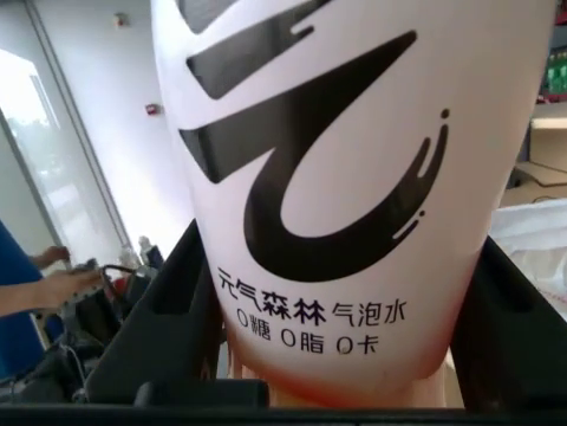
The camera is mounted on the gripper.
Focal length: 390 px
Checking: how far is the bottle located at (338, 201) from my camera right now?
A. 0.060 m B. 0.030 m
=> A. 0.060 m
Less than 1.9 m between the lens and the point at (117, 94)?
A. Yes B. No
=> B. No
